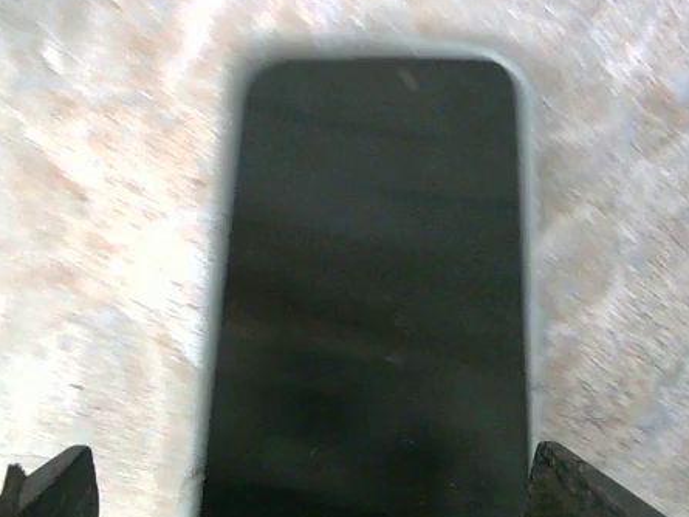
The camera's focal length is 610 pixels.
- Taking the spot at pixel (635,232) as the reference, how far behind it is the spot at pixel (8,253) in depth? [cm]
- roughly 4.3 cm
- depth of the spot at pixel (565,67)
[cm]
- roughly 15.7 cm
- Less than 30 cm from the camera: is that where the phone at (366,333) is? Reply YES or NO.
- YES
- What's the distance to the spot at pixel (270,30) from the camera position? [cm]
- roughly 18.1 cm
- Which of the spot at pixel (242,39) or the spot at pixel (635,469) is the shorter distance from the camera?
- the spot at pixel (635,469)
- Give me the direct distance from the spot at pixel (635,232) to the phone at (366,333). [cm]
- roughly 6.8 cm
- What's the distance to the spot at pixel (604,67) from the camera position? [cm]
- roughly 15.5 cm
